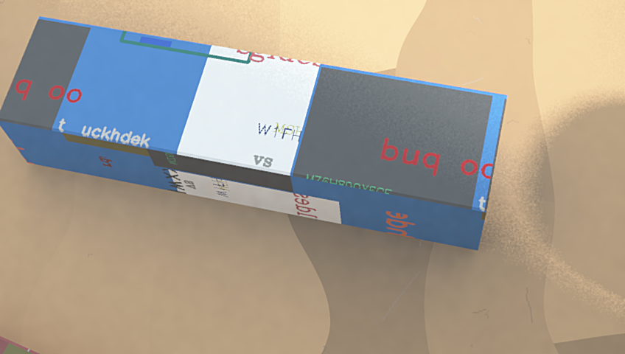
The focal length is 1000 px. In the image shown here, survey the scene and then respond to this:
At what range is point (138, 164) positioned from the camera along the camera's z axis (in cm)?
37.1

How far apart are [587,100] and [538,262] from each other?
7.1 centimetres

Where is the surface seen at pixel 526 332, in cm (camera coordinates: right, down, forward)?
(7.6, 5.5, 35.6)

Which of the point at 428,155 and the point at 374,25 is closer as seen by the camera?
the point at 428,155

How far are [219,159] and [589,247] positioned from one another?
13.9cm

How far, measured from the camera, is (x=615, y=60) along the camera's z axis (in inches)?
15.77

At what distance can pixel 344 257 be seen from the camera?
373mm

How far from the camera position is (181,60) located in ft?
1.215

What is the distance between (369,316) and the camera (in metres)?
0.362

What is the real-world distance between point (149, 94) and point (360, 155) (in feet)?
0.267

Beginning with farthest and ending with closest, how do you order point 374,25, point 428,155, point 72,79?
point 374,25
point 72,79
point 428,155

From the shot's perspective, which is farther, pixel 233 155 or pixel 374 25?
pixel 374 25

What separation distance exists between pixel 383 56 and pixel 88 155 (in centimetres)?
12.5

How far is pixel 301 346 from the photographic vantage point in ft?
1.178

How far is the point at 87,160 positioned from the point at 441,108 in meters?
0.135

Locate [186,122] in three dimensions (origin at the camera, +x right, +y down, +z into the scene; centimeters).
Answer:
(-4.5, -1.9, 35.9)

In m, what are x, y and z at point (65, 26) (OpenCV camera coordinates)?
(-0.094, -0.057, 0.381)

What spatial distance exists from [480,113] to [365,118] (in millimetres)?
41

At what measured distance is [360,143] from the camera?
351mm

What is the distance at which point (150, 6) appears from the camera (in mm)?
427

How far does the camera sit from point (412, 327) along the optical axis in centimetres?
35.9

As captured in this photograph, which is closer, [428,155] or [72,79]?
[428,155]

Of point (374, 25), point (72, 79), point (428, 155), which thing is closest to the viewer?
point (428, 155)
